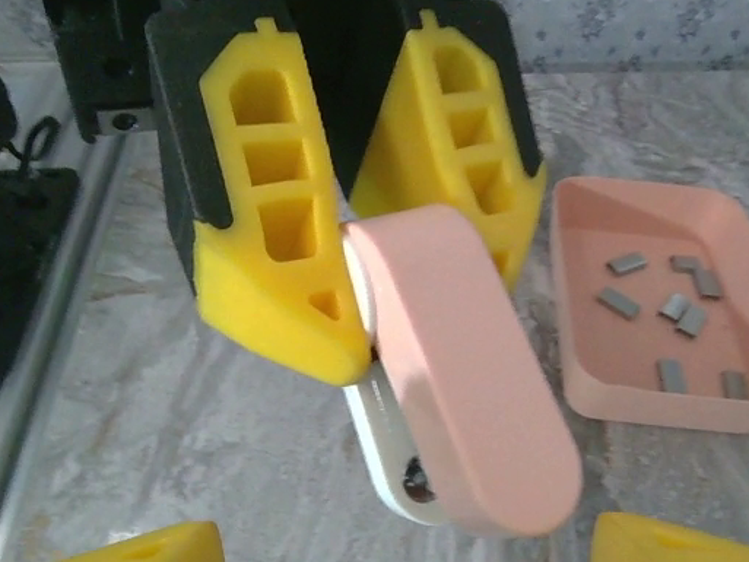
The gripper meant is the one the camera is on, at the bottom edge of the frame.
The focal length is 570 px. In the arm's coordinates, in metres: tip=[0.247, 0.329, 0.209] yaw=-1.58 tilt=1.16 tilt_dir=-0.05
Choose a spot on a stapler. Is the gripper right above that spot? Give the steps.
Stapler: at (466, 374)
Spot straight below the gripper: below the image
Offset right in the image ≈ 0.009 m
Offset up in the image ≈ 0.022 m
Image right, in the arm's axes = (cos(yaw), sin(yaw)) = (cos(-1.58), sin(-1.58)) = (-0.009, -1.000)
Image up, in the arm's axes = (-sin(yaw), cos(yaw)) = (1.000, -0.009)
Move = offset right × image right + offset up × image up = 0.009 × (-0.009, -1.000) + 0.022 × (1.000, -0.009) = (0.022, -0.009) m
Goal = tip + move = (0.247, 0.329) + (0.022, -0.009) = (0.269, 0.320) m
Length of the move = √(0.022² + (-0.009)²) = 0.024 m
Lined up (within 0.02 m)? 0.024 ≥ 0.02, so no
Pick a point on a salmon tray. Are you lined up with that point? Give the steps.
Salmon tray: at (663, 402)
Spot straight below the gripper: below the image
Offset right in the image ≈ 0.149 m
Offset up in the image ≈ 0.131 m
Image right, in the arm's axes = (cos(yaw), sin(yaw)) = (cos(-1.58), sin(-1.58)) = (-0.009, -1.000)
Image up, in the arm's axes = (-sin(yaw), cos(yaw)) = (1.000, -0.009)
Move = offset right × image right + offset up × image up = 0.149 × (-0.009, -1.000) + 0.131 × (1.000, -0.009) = (0.130, -0.150) m
Goal = tip + move = (0.247, 0.329) + (0.130, -0.150) = (0.377, 0.179) m
Length of the move = √(0.130² + (-0.150)²) = 0.198 m
Lined up (within 0.02 m)? 0.198 ≥ 0.02, so no
